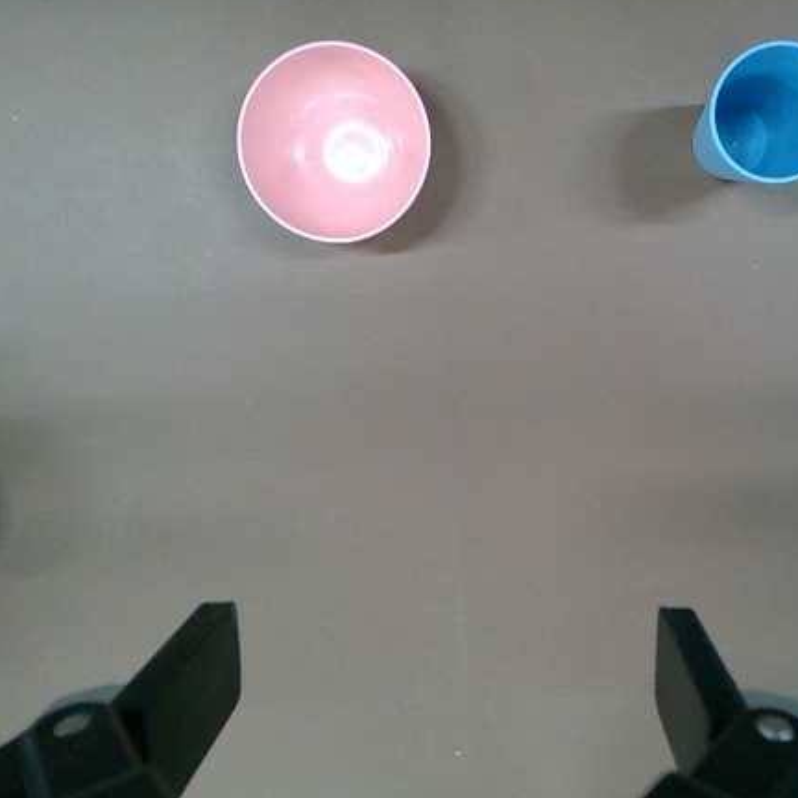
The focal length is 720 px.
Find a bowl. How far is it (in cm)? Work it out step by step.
Position in the image: (335, 130)
Edge pixels: (334, 41), (334, 242)
Size in the image = 242 - 41 = 201 px
Actual size ≈ 13.9 cm
Distance from the camera = focal length * actual size / size in the image = 720 * 13.9 / 201 = 49.8 cm
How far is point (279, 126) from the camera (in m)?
0.523
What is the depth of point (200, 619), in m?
0.139
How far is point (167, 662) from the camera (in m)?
0.124
